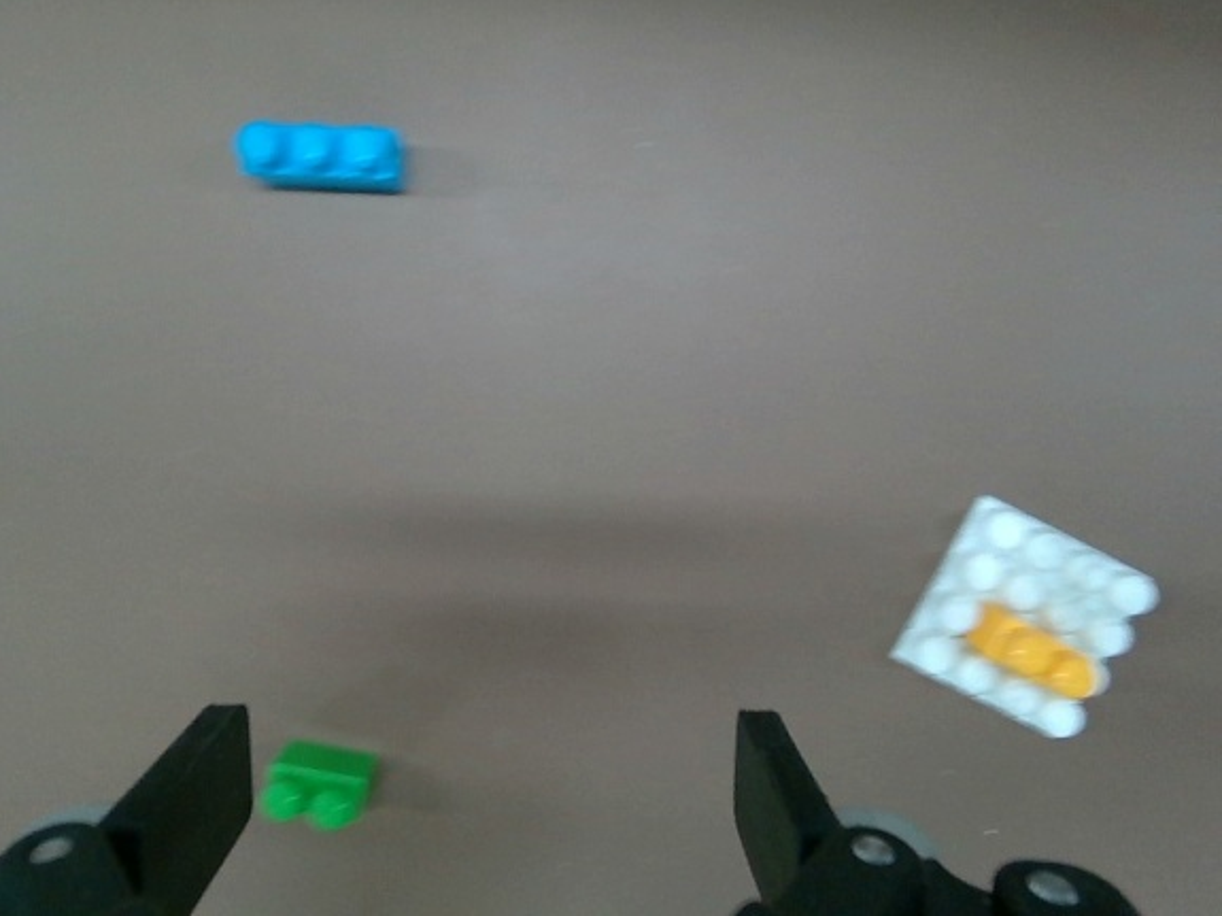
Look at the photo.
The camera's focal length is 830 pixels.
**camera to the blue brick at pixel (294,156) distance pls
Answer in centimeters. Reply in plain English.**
Seen from the camera, the blue brick at pixel (294,156) lies at a depth of 51 cm.

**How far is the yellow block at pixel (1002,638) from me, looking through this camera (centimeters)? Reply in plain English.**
From the viewpoint of this photo, the yellow block at pixel (1002,638) is 55 cm away.

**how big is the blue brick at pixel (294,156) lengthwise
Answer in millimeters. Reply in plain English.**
The longest visible dimension of the blue brick at pixel (294,156) is 100 mm.

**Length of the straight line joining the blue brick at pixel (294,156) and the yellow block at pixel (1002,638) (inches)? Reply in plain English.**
The direct distance between the blue brick at pixel (294,156) and the yellow block at pixel (1002,638) works out to 22 in.

